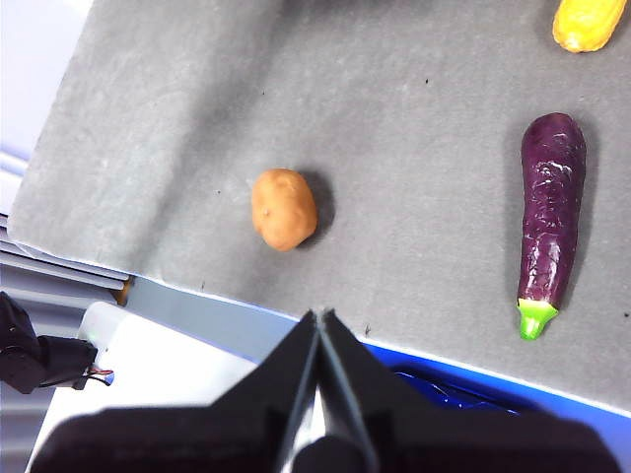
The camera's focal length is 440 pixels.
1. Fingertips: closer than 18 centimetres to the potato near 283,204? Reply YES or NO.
NO
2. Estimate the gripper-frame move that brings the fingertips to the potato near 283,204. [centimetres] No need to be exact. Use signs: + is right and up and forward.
-4, -5, 29
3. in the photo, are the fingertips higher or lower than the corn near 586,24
lower
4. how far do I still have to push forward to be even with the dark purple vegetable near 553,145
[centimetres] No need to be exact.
20
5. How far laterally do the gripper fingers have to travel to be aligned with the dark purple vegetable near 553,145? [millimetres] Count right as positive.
164
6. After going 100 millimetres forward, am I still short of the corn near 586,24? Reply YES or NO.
YES
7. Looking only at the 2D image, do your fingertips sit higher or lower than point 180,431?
higher
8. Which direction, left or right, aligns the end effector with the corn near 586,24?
right
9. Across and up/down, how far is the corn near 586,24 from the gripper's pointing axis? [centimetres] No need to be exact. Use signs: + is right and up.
20, 10
